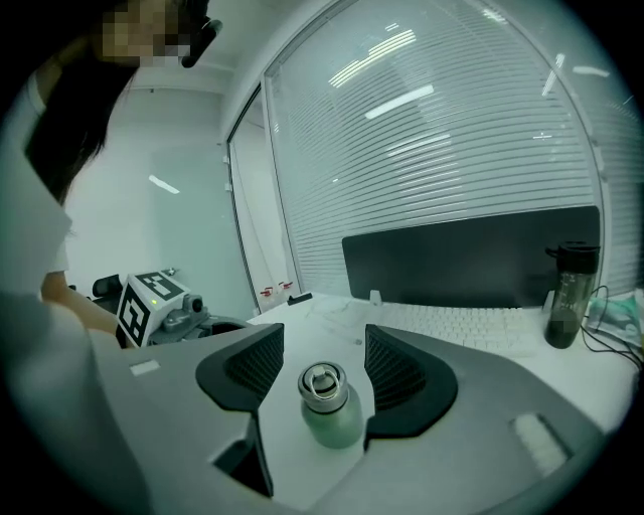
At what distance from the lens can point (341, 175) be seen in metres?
0.52

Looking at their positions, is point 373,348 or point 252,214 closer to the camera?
point 373,348

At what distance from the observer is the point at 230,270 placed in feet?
4.41

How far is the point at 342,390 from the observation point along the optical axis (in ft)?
0.39

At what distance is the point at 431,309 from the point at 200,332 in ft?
1.56

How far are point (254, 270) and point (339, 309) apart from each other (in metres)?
1.39

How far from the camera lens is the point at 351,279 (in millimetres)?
548

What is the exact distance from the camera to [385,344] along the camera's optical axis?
6.8 centimetres

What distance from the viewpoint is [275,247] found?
1.91 meters

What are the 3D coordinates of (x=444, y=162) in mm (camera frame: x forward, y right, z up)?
(292, 309, 227)

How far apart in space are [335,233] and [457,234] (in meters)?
0.40

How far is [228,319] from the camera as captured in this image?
0.630ft

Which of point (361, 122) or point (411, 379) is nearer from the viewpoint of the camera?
point (411, 379)

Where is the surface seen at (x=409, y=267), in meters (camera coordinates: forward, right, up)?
(0.390, 0.241, -0.044)

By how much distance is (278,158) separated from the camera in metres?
0.75

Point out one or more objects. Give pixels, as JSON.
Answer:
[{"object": "bottle", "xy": [327, 410]}]

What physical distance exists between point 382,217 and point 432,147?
0.25 m

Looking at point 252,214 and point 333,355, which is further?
point 252,214
